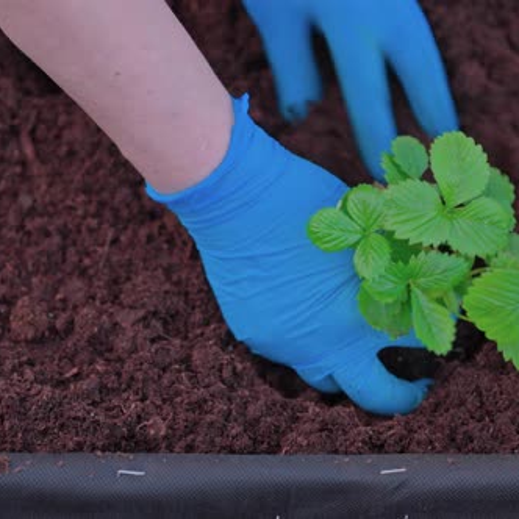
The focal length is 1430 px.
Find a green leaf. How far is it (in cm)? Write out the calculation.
Position in the image: (446, 222)
Opposite edges: (388, 205), (505, 235)
Apparent size = sqrt((505 - 388)**2 + (235 - 205)**2) = 121 px
Physical size ~ 5.7 cm
Depth = focal length * physical size / apparent size = 1430 * 5.7 / 121 = 67.4 cm
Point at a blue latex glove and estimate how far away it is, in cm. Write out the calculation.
Position in the image: (288, 269)
Opposite edges: (235, 100), (379, 413)
Apparent size = sqrt((379 - 235)**2 + (413 - 100)**2) = 345 px
Physical size ~ 18.0 cm
Depth = focal length * physical size / apparent size = 1430 * 18.0 / 345 = 74.6 cm
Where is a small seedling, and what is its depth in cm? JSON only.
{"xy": [474, 260], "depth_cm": 72.1}
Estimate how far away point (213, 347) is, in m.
0.741
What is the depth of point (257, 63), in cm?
86.5
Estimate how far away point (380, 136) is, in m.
0.810
